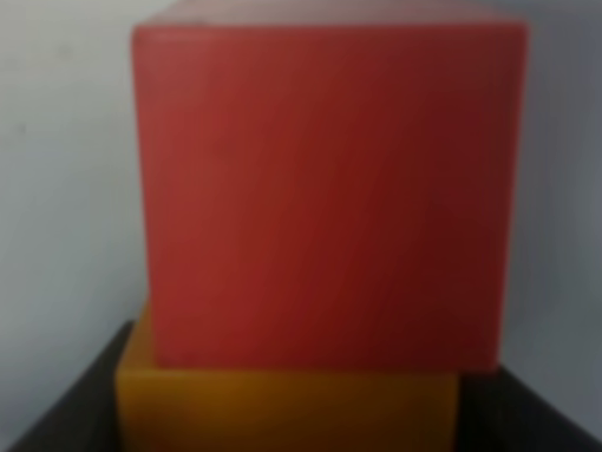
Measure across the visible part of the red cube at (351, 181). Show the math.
True span ≈ 4.2 cm
Edge pixels: (142, 178), (514, 184)
Span in pixels = √((514 − 142)² + (184 − 178)²) = 372 px
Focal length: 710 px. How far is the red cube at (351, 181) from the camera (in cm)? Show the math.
Depth = focal length × true span / span in pixels = 710 × 4.2 / 372 = 8.0 cm
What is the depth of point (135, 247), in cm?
12.4
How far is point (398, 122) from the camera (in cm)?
7.8
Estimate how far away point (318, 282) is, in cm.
8.5
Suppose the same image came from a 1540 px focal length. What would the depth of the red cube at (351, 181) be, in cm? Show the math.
Depth = focal length × true span / span in pixels = 1540 × 4.2 / 372 = 17.4 cm
